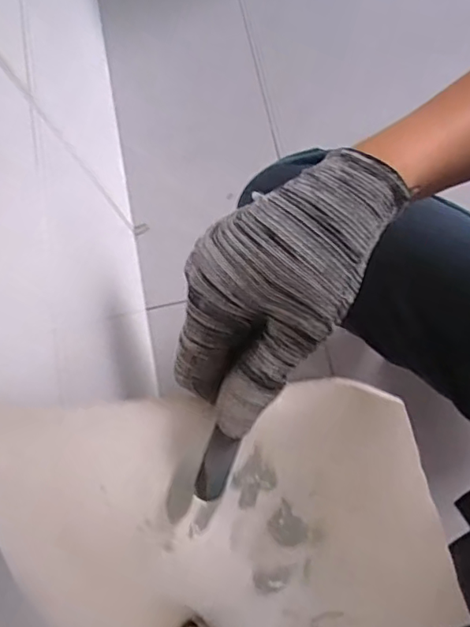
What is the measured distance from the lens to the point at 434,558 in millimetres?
299

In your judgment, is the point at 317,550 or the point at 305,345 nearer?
the point at 305,345

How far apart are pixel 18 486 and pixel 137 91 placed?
788 millimetres

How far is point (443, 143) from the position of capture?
0.251 meters

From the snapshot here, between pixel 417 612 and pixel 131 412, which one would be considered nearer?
pixel 131 412

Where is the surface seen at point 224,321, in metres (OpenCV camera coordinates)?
(-0.004, 0.002, 0.236)

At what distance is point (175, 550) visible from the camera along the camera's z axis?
0.833 ft

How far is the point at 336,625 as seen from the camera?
10.86 inches

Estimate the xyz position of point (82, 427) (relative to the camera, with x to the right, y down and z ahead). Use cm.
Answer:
(-6.4, 4.7, 24.4)

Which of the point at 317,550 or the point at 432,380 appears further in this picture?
the point at 432,380

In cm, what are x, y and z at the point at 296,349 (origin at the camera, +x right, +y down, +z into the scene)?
(2.7, 1.5, 23.7)

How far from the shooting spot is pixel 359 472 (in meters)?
0.302

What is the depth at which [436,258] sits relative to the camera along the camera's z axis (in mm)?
501

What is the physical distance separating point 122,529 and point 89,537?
14 millimetres

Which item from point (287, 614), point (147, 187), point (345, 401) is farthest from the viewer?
point (147, 187)

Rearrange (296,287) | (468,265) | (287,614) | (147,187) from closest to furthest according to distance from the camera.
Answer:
(296,287) → (287,614) → (468,265) → (147,187)

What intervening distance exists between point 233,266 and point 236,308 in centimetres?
1.8

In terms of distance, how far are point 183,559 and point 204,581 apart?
0.046 feet

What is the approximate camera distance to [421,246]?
0.501 metres

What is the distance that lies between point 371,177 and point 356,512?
0.176 meters

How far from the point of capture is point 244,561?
0.875 feet

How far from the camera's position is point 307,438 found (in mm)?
290

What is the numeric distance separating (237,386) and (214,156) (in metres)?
0.736
